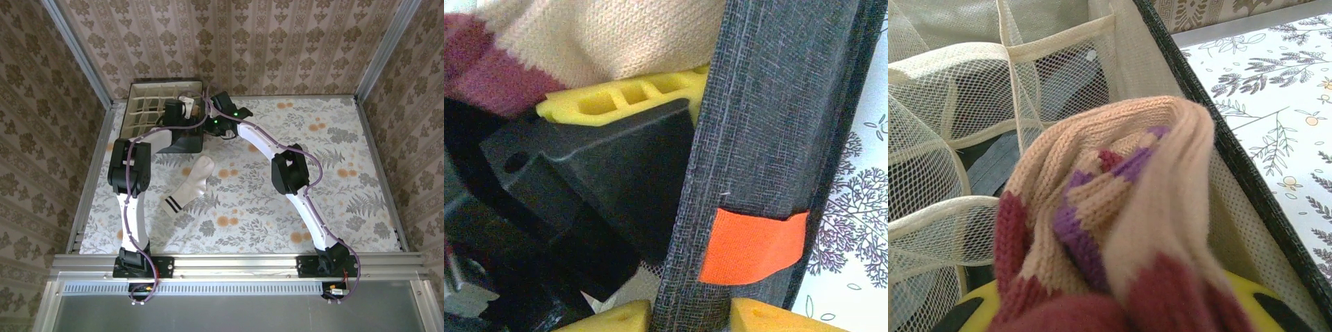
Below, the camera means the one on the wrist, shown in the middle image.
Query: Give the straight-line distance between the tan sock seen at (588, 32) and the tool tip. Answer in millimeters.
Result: 81 mm
